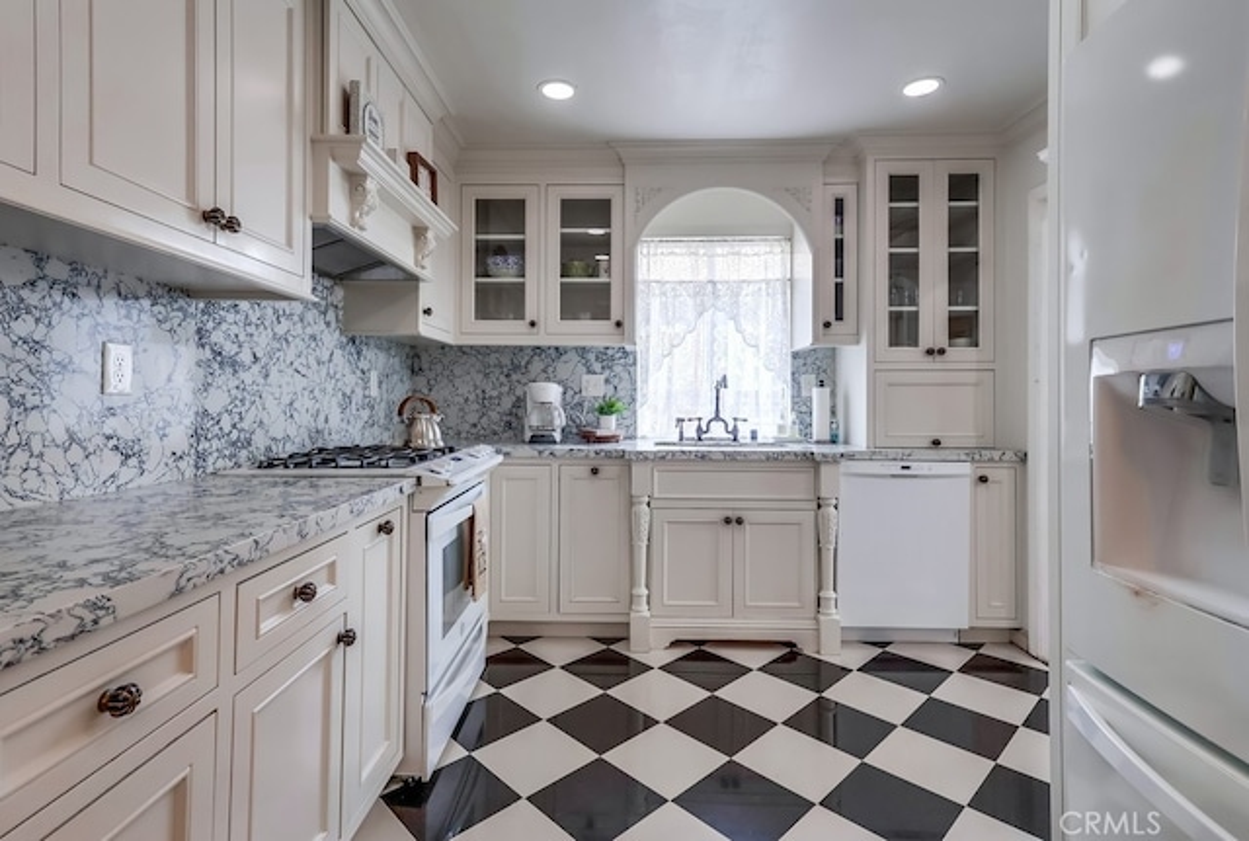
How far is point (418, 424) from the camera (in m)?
2.201
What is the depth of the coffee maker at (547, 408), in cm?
288.7
